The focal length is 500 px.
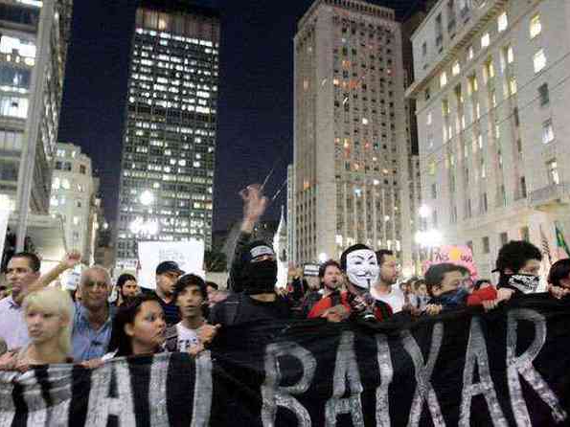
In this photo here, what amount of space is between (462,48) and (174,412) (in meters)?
53.2

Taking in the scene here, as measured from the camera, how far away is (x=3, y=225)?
7.07m

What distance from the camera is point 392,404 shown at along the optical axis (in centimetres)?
384

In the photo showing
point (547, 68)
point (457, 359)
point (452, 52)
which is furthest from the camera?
point (452, 52)

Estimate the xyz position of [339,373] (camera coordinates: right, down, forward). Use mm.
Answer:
(430, 1262, 3906)

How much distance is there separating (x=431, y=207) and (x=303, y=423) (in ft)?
175

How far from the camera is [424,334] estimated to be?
4188 millimetres

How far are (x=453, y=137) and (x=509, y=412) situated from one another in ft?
163

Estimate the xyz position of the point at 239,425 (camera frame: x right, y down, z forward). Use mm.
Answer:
(-327, 1511, 3542)

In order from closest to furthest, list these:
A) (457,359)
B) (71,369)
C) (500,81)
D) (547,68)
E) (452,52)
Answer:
(71,369), (457,359), (547,68), (500,81), (452,52)

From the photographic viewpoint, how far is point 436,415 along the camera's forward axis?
3.85 meters

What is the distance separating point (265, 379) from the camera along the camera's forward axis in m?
3.77

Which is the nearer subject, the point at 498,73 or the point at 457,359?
the point at 457,359

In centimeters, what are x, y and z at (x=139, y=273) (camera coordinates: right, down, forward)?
(-329, 135, 1127)

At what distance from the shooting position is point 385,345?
411cm

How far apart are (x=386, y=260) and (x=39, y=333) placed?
12.5 ft

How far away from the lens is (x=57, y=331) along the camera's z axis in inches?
142

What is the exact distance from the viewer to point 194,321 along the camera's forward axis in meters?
4.74

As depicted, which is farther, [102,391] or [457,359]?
[457,359]

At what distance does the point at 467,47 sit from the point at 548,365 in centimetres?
5104

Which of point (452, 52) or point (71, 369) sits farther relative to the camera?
point (452, 52)

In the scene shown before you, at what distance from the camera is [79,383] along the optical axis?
3432 millimetres

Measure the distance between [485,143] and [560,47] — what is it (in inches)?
430
